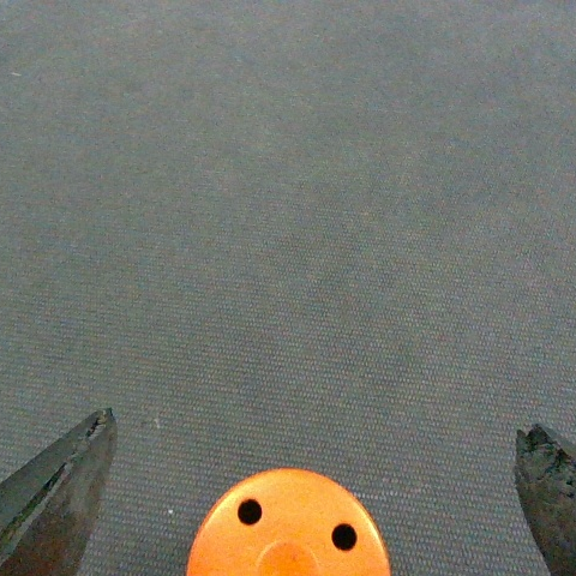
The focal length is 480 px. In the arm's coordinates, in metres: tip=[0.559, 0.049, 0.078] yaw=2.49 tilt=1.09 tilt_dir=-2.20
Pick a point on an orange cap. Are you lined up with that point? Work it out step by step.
Orange cap: at (288, 521)
Going straight down, the gripper lands at: (302, 495)
Offset right in the image ≈ -0.005 m
Offset up in the image ≈ -0.019 m
Image right, in the arm's axes = (cos(yaw), sin(yaw)) = (cos(2.49), sin(2.49)) = (-0.795, 0.606)
Image up, in the arm's axes = (-sin(yaw), cos(yaw)) = (-0.606, -0.795)
Move = offset right × image right + offset up × image up = -0.005 × (-0.795, 0.606) + (-0.019) × (-0.606, -0.795) = (0.015, 0.012) m
Goal = tip + move = (0.559, 0.049) + (0.015, 0.012) = (0.574, 0.061) m
Length of the move = √(0.015² + 0.012²) = 0.019 m
Lined up (within 0.02 m)? 0.019 < 0.02, so yes
